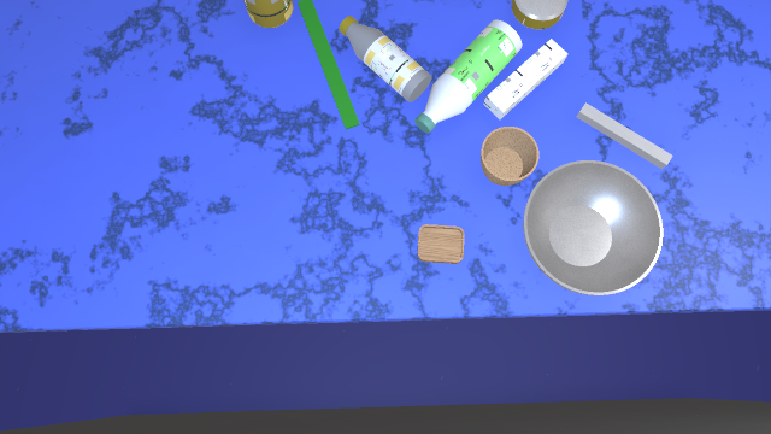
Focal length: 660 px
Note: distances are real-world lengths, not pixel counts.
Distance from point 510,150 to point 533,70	12.8 cm
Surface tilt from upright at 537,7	90°
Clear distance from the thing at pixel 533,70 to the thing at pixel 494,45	1.0 cm
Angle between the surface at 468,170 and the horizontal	0°
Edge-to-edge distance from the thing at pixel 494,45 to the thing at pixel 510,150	5.9 cm
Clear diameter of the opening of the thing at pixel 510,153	7.7 cm
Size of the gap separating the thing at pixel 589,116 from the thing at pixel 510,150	10.5 cm
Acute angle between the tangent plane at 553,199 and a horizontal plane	39°
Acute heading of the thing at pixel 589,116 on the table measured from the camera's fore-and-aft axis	56°
